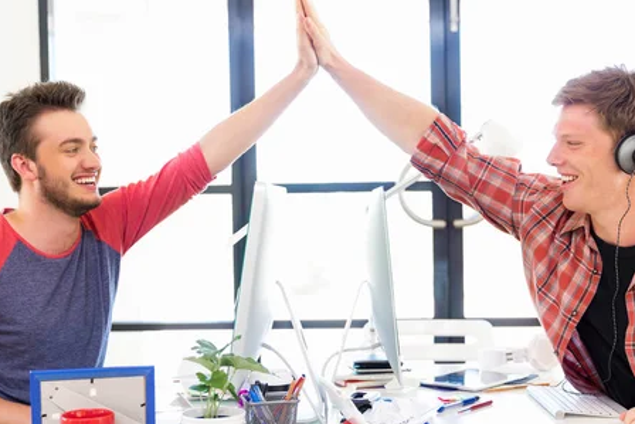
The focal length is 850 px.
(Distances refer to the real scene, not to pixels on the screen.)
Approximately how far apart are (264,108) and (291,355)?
86.9 inches

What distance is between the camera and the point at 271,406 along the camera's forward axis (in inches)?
54.3

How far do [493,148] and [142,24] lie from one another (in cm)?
242

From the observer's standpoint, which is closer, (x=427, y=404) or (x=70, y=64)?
(x=427, y=404)

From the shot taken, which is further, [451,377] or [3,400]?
[451,377]

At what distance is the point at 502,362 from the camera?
213cm

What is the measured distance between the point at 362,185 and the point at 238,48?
33.9 inches

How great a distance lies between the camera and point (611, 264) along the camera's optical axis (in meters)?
1.81

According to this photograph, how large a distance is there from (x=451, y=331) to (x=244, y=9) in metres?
1.93

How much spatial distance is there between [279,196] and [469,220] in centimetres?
219

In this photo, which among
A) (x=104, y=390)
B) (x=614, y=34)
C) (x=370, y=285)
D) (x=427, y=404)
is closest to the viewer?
(x=104, y=390)

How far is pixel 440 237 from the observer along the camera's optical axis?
156 inches

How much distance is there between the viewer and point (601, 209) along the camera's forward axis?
1848mm

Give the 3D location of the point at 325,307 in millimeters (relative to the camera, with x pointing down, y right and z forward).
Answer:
(448, 37, 4001)

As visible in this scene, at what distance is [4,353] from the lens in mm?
1735

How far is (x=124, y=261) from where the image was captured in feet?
13.2

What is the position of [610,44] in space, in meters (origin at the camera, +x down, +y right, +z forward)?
(-0.76, 1.33, 3.92)

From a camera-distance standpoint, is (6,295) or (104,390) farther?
(6,295)

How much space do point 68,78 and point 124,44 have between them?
1.02ft

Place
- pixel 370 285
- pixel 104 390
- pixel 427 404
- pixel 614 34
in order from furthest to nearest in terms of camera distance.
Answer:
pixel 614 34 → pixel 370 285 → pixel 427 404 → pixel 104 390

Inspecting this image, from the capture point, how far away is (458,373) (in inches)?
84.0

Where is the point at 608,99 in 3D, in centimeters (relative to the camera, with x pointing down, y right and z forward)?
(-24, 63, 185)

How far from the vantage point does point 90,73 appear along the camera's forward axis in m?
4.02
